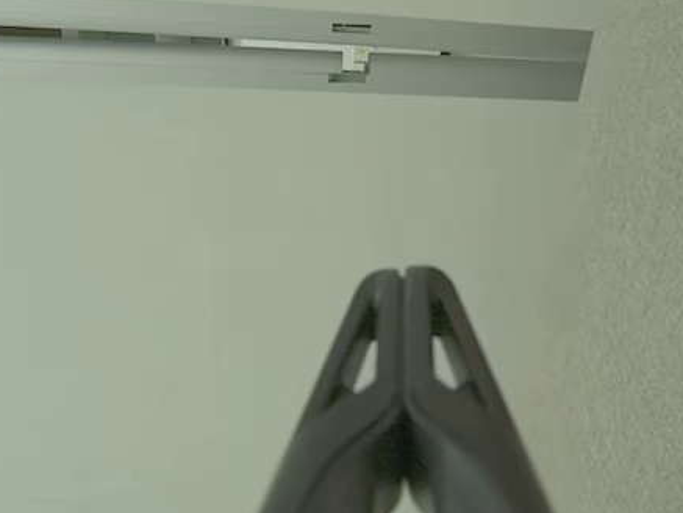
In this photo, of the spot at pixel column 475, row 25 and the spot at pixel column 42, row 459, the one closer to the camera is the spot at pixel column 475, row 25.
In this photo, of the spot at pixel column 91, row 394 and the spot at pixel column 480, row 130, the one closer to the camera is the spot at pixel column 480, row 130.
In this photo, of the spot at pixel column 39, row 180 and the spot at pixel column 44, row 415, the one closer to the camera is the spot at pixel column 39, row 180.
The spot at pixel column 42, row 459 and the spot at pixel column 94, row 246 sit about 375 mm from each other.
